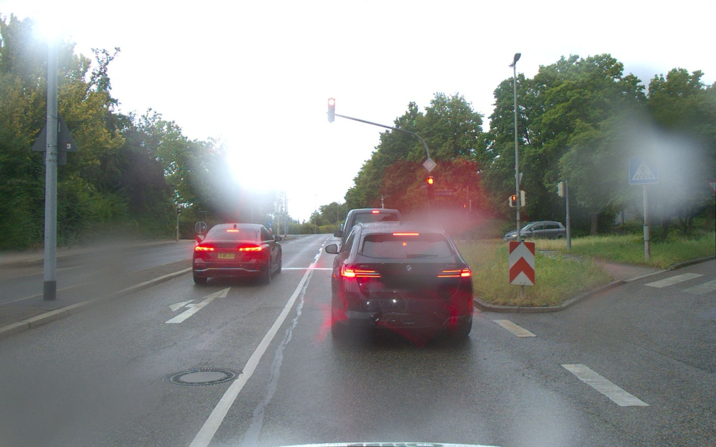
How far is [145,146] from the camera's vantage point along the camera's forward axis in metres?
45.9

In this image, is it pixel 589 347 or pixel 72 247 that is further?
pixel 72 247

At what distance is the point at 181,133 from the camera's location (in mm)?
78471

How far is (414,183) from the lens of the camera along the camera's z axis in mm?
65244

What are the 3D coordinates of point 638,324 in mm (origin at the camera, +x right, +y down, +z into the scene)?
(4050, 1469, 8867)

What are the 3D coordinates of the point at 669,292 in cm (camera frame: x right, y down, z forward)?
(637, 144, 1257)

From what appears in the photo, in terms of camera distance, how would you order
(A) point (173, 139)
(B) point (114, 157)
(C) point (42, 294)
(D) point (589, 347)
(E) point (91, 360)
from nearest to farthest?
(E) point (91, 360)
(D) point (589, 347)
(C) point (42, 294)
(B) point (114, 157)
(A) point (173, 139)

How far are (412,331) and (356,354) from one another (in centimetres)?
72

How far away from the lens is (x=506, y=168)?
51.3 m

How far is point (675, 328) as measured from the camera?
839 centimetres

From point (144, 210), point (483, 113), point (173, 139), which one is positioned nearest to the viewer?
point (144, 210)

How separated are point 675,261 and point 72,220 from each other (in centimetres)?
2954

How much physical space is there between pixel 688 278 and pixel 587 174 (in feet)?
29.7

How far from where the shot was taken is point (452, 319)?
24.1ft

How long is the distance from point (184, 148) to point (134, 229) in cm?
3528

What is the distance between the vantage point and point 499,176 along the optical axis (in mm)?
52831

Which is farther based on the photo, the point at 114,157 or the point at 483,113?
the point at 483,113

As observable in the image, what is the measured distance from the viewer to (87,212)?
33953mm

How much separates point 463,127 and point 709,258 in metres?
43.1

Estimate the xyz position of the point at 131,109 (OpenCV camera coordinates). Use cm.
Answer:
(-1751, -793, 4545)

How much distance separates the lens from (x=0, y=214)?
25.7m

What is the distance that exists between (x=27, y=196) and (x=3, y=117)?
3450 millimetres

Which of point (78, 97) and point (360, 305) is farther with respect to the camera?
point (78, 97)
